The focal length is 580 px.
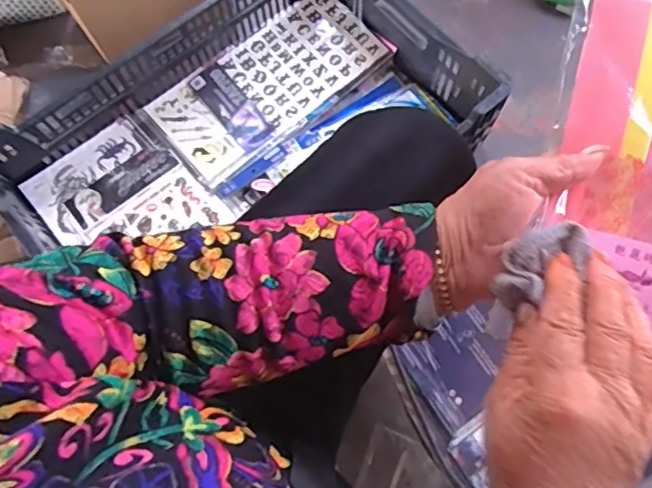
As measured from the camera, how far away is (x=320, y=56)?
0.886m

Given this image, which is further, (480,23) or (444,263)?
(480,23)

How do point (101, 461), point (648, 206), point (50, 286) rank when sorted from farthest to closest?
point (648, 206) → point (50, 286) → point (101, 461)

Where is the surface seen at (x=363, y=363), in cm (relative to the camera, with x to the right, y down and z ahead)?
(3.2, 9.7, 50.0)

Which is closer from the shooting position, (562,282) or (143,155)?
(562,282)

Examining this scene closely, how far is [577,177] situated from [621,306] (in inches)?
3.03

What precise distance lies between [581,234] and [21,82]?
89.9 centimetres

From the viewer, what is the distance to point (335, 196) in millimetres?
436

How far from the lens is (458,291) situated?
354 mm

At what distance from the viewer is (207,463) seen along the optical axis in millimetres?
264

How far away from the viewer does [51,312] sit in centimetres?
27.7

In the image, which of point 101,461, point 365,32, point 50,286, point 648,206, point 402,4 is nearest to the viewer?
point 101,461

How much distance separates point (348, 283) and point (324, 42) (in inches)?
25.51

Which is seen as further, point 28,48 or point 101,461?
point 28,48

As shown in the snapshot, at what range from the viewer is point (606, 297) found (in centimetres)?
30.6

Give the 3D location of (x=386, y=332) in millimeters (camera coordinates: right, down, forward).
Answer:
(37, 52, 359)

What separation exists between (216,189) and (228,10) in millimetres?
266

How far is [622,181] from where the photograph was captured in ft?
1.122

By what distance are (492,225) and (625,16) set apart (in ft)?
0.538

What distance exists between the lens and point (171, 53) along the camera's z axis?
2.721 feet

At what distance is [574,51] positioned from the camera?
35.8 centimetres

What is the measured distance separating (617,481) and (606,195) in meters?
0.154

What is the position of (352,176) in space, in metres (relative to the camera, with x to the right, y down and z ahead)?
(0.020, -0.052, 0.435)
